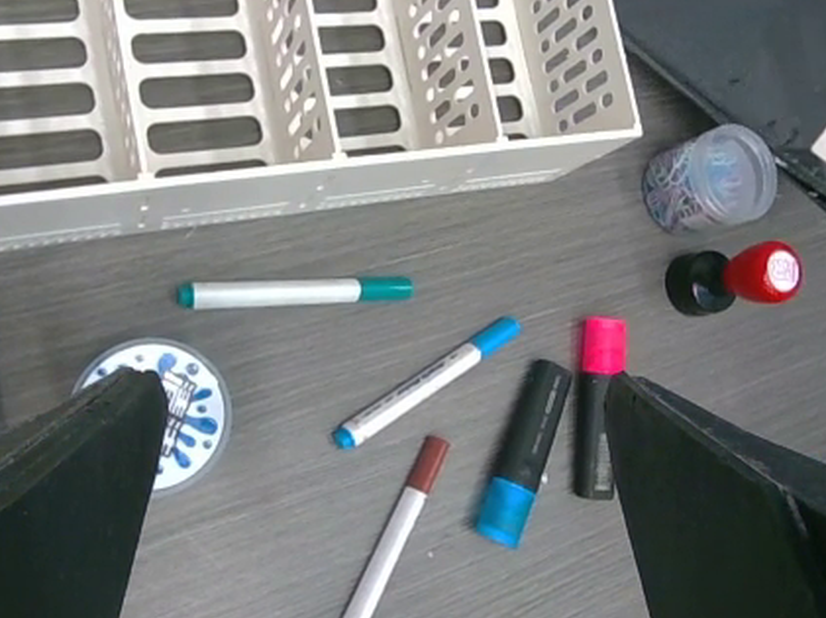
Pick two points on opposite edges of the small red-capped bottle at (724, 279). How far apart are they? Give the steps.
Real size: about 8.1 cm
Opposite edges: (666, 289), (801, 267)
Size in pixels = sqrt((801 - 666)^2 + (289 - 267)^2) = 137 px
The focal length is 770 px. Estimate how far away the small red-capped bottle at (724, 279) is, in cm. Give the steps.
Depth = focal length * real size / size in pixels = 770 * 8.1 / 137 = 45.5 cm
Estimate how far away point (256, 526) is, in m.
0.385
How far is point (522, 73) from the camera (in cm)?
46.8
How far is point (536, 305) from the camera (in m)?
0.456
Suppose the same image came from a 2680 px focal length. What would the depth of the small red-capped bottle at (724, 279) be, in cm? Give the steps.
Depth = focal length * real size / size in pixels = 2680 * 8.1 / 137 = 158.5 cm
